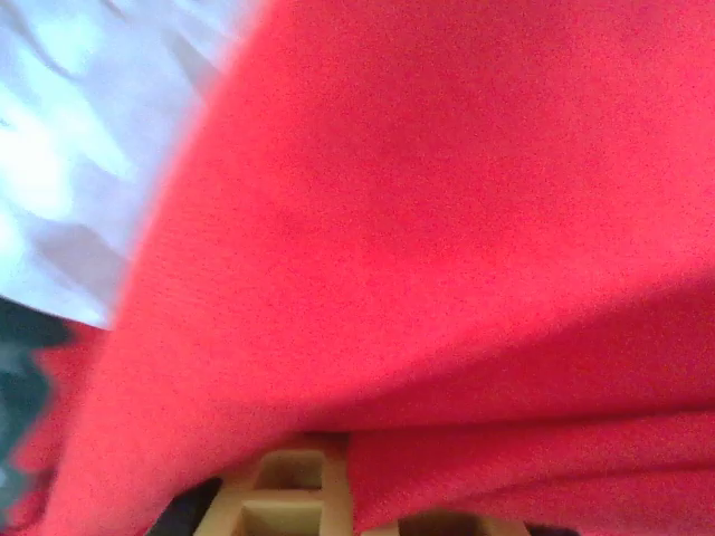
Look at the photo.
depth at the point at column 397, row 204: 10 cm.
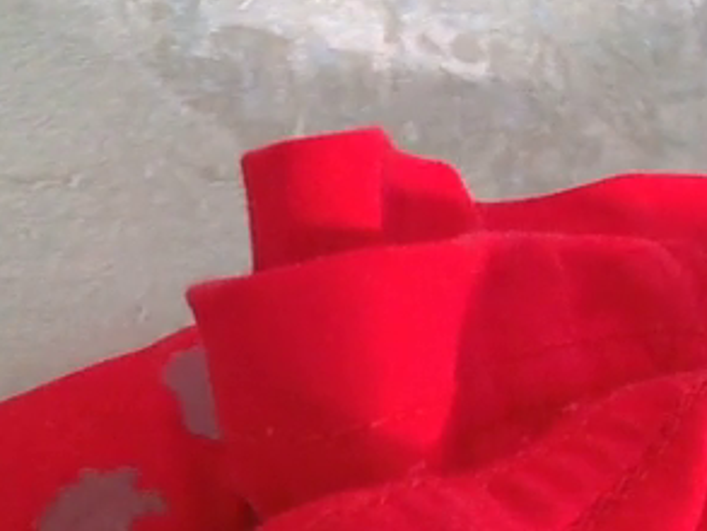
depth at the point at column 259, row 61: 18 cm.
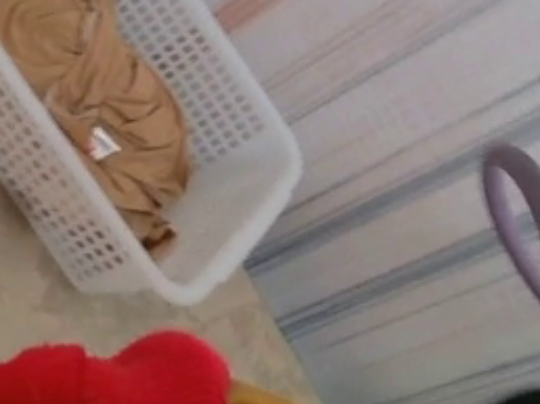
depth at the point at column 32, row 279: 58 cm.
